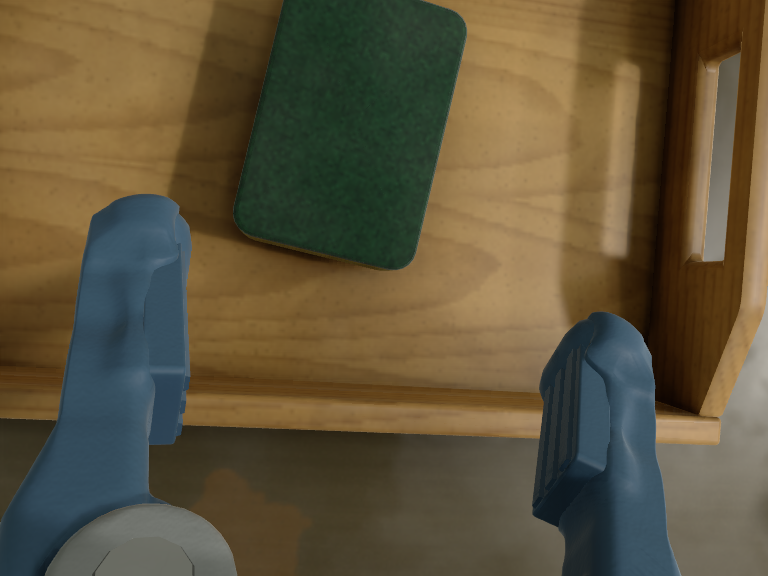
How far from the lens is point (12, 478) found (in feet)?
0.778

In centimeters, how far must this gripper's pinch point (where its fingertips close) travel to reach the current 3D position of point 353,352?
12.8

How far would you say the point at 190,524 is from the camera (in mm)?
65

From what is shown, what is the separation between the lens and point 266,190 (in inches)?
8.27

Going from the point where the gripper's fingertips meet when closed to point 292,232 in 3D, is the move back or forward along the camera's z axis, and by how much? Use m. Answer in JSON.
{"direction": "forward", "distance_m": 0.089}

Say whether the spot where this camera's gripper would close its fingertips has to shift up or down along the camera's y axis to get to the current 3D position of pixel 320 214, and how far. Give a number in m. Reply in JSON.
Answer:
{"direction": "up", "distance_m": 0.027}

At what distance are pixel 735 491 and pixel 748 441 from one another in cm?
2.4

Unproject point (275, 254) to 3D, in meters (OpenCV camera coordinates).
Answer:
(-0.042, -0.013, 0.243)

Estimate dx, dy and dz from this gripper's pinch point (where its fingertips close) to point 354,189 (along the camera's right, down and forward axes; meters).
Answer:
(-0.009, -0.036, 0.092)

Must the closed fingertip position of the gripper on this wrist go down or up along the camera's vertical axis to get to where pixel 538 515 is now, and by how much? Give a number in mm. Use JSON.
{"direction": "down", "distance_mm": 35}

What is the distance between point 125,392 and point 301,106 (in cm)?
15.3

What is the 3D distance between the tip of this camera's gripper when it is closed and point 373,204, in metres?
0.098

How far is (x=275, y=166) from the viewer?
0.210 meters

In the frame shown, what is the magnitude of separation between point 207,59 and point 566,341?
0.183 meters

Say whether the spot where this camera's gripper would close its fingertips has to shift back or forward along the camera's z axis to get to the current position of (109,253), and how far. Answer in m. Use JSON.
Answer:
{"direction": "back", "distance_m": 0.027}

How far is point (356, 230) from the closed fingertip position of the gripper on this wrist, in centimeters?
9.5

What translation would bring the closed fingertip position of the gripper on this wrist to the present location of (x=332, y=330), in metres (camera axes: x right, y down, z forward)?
(-0.020, 0.015, 0.124)

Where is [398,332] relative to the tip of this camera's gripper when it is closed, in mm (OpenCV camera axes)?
(7, 16, 128)

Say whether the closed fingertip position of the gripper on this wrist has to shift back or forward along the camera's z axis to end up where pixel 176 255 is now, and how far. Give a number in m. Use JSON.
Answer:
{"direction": "back", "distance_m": 0.023}

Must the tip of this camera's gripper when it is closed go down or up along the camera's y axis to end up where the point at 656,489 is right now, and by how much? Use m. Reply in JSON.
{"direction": "down", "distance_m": 0.028}
